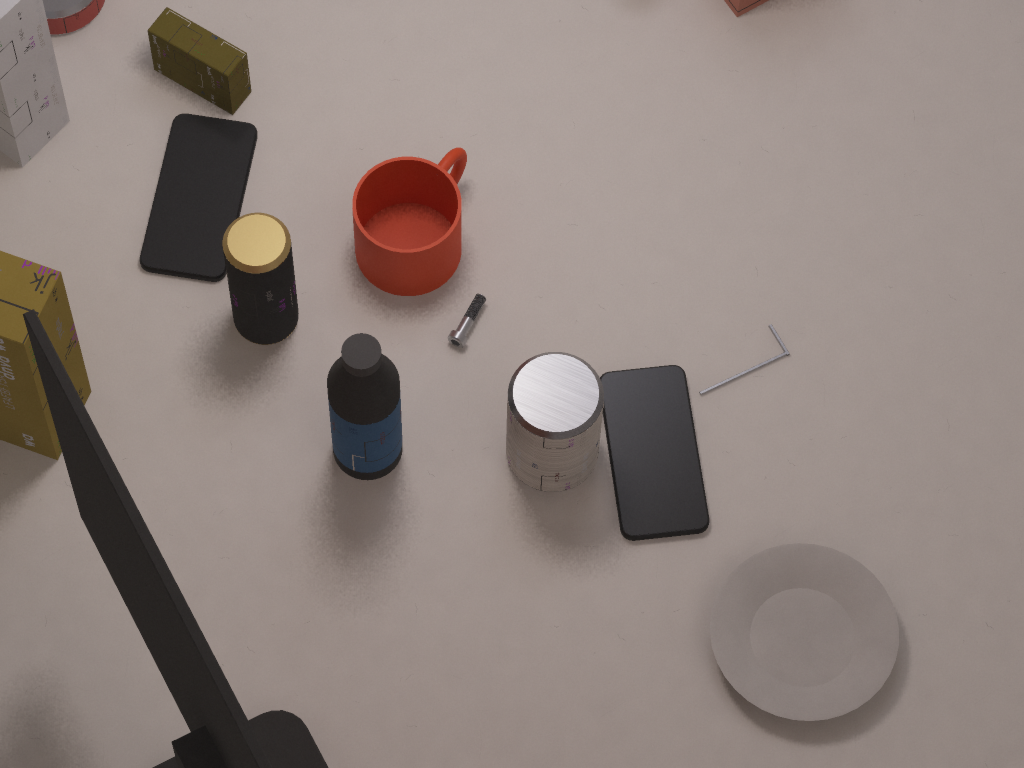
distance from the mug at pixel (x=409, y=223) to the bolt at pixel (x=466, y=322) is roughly 0.11 meters
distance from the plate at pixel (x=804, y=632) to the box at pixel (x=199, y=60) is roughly 0.68 meters
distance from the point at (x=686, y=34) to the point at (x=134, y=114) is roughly 0.47 meters
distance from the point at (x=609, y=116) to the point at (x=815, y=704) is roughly 0.55 meters
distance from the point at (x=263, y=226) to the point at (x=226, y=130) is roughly 0.21 meters
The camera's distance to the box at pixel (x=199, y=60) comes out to 2.53 meters.
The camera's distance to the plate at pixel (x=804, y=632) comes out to 2.38 meters.
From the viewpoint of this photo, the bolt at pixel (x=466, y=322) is 2.49 meters away.
